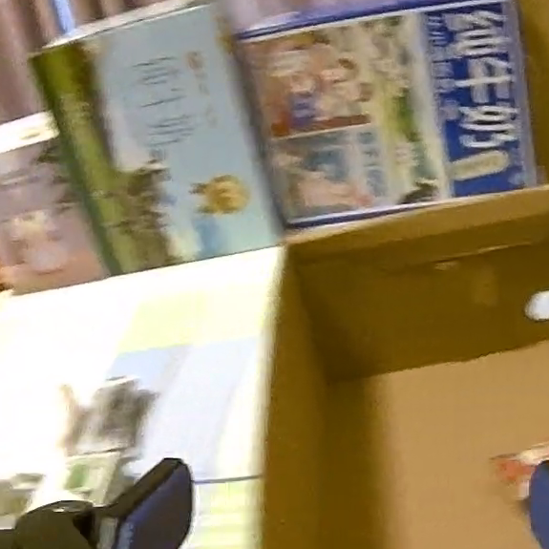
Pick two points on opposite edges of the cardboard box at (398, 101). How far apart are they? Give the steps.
Actual span ≈ 27.7 cm
Edge pixels: (260, 127), (525, 78)
Span in pixels = sqrt((525 - 260)^2 + (127 - 78)^2) = 269 px
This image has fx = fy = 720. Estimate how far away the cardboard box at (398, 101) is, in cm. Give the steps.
Depth = focal length * actual span / span in pixels = 720 * 27.7 / 269 = 74.1 cm
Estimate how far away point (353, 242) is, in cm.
48.7
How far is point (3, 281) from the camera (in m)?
0.805
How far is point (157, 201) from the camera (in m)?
0.733
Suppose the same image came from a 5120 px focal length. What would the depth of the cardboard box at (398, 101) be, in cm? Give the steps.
Depth = focal length * actual span / span in pixels = 5120 * 27.7 / 269 = 527.2 cm
